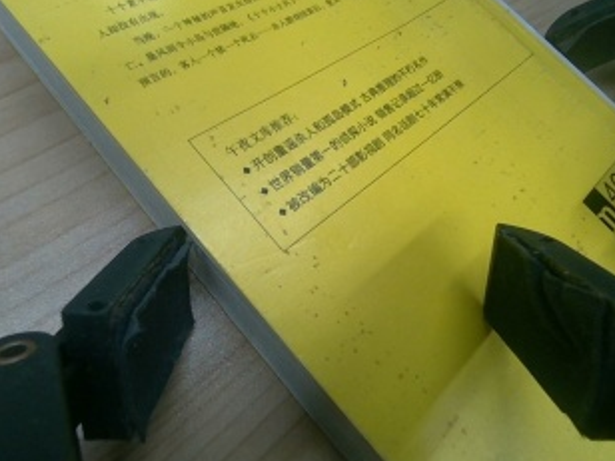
**How far from the camera would you say point (x=228, y=342) is? Measure in centimetres. Digits only.**
10.5

**quick check: point (x=432, y=364) or point (x=478, y=186) closer to cam?**
point (x=432, y=364)

**Give me the range from the camera to point (x=104, y=258). Measure in centimetres. Digits only.**
10.4

**Does the camera see point (x=32, y=56) from a shorter distance than point (x=482, y=98)?**
yes

**the depth at point (x=614, y=22)? Measure in centimetres. Digits only.**
15.3

